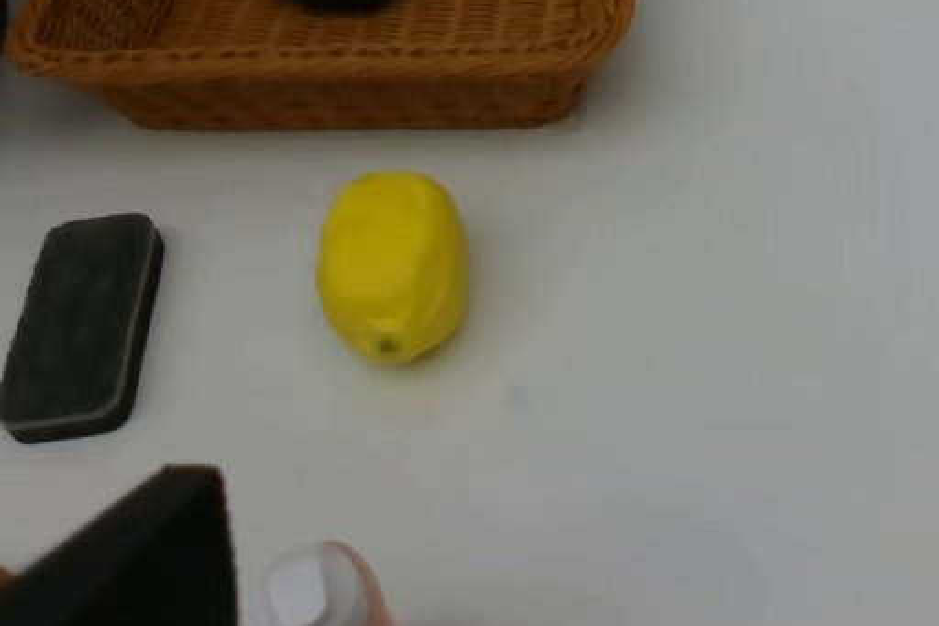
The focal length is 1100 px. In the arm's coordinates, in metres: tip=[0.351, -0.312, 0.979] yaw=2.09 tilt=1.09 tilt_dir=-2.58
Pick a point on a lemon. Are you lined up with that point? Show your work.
Lemon: pixel (393, 265)
Going straight down, the gripper lands: below the picture
Offset right in the picture ~ -0.092 m
Offset up in the picture ~ 0.207 m
Picture right, in the arm's axes = (cos(yaw), sin(yaw)) = (cos(2.09), sin(2.09)) = (-0.496, 0.868)
Picture up, in the arm's axes = (-sin(yaw), cos(yaw)) = (-0.868, -0.496)
Move = offset right * picture right + offset up * picture up = -0.092 * (-0.496, 0.868) + 0.207 * (-0.868, -0.496) = (-0.134, -0.183) m
Goal = tip + move = (0.351, -0.312) + (-0.134, -0.183) = (0.217, -0.495) m
Length of the move = sqrt((-0.134)**2 + (-0.183)**2) = 0.227 m
Lined up (within 0.02 m)? 0.227 >= 0.02, so no
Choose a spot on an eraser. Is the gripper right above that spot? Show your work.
Eraser: pixel (83, 327)
Going straight down, the gripper lands: below the picture
Offset right in the picture ~ -0.225 m
Offset up in the picture ~ 0.208 m
Picture right, in the arm's axes = (cos(yaw), sin(yaw)) = (cos(2.09), sin(2.09)) = (-0.496, 0.868)
Picture up, in the arm's axes = (-sin(yaw), cos(yaw)) = (-0.868, -0.496)
Move = offset right * picture right + offset up * picture up = -0.225 * (-0.496, 0.868) + 0.208 * (-0.868, -0.496) = (-0.069, -0.298) m
Goal = tip + move = (0.351, -0.312) + (-0.069, -0.298) = (0.282, -0.610) m
Length of the move = sqrt((-0.069)**2 + (-0.298)**2) = 0.306 m
Lined up (within 0.02 m)? 0.306 >= 0.02, so no
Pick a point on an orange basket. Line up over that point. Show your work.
Orange basket: pixel (367, 100)
Going straight down, the gripper lands: below the picture
Offset right in the picture ~ -0.122 m
Offset up in the picture ~ 0.325 m
Picture right, in the arm's axes = (cos(yaw), sin(yaw)) = (cos(2.09), sin(2.09)) = (-0.496, 0.868)
Picture up, in the arm's axes = (-sin(yaw), cos(yaw)) = (-0.868, -0.496)
Move = offset right * picture right + offset up * picture up = -0.122 * (-0.496, 0.868) + 0.325 * (-0.868, -0.496) = (-0.222, -0.267) m
Goal = tip + move = (0.351, -0.312) + (-0.222, -0.267) = (0.129, -0.579) m
Length of the move = sqrt((-0.222)**2 + (-0.267)**2) = 0.347 m
Lined up already (within 0.02 m)? 0.347 >= 0.02, so no
